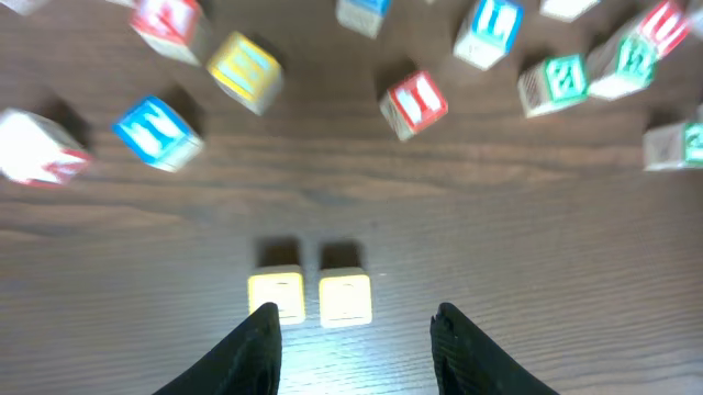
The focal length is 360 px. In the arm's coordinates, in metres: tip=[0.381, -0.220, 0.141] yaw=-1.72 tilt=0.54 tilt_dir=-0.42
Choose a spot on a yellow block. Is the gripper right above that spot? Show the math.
Yellow block: at (277, 283)
Where the gripper would land: (317, 259)
Gap right in the image ~ -0.026 m
Gap up in the image ~ -0.011 m
Image right, in the arm's axes = (cos(yaw), sin(yaw)) = (cos(-1.72), sin(-1.72)) = (-0.149, -0.989)
Image up, in the arm's axes = (-sin(yaw), cos(yaw)) = (0.989, -0.149)
Move = gap right * image right + gap up * image up = -0.026 * (-0.149, -0.989) + (-0.011) * (0.989, -0.149) = (-0.007, 0.027) m
New position = tip + move = (0.381, -0.220) + (-0.007, 0.027) = (0.374, -0.193) m
Distance to move = sqrt((-0.007)**2 + 0.027**2) = 0.028 m
Lined up (within 0.02 m)? 0.028 >= 0.02, so no
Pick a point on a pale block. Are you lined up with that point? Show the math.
Pale block: at (45, 157)
Where the gripper would land: (317, 259)
Gap right in the image ~ -0.154 m
Gap up in the image ~ 0.060 m
Image right, in the arm's axes = (cos(yaw), sin(yaw)) = (cos(-1.72), sin(-1.72)) = (-0.149, -0.989)
Image up, in the arm's axes = (-sin(yaw), cos(yaw)) = (0.989, -0.149)
Move = gap right * image right + gap up * image up = -0.154 * (-0.149, -0.989) + 0.060 * (0.989, -0.149) = (0.082, 0.143) m
New position = tip + move = (0.381, -0.220) + (0.082, 0.143) = (0.463, -0.077) m
Distance to move = sqrt(0.082**2 + 0.143**2) = 0.165 m
Lined up (within 0.02 m)? 0.165 >= 0.02, so no
